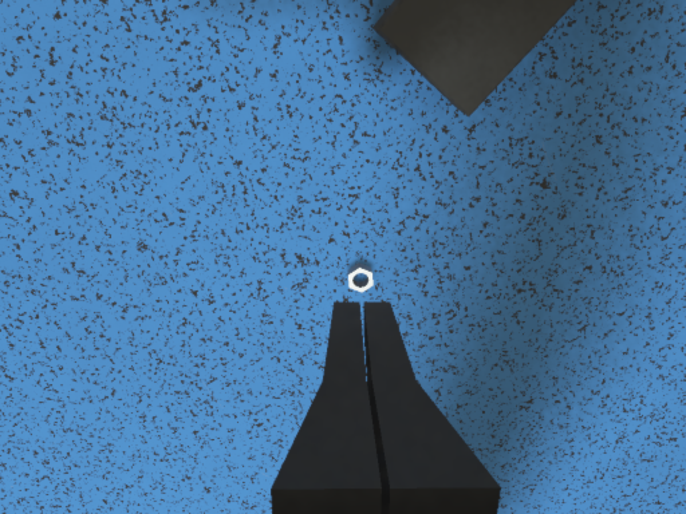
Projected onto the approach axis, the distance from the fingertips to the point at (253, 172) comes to 9.7 cm.
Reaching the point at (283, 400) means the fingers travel 3.0 cm to the left, 10.0 cm down and 9.7 cm forward.
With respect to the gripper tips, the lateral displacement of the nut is 0.4 cm to the right.
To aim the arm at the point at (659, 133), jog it 11.4 cm to the right and 2.0 cm up.
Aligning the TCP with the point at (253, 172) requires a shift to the left.
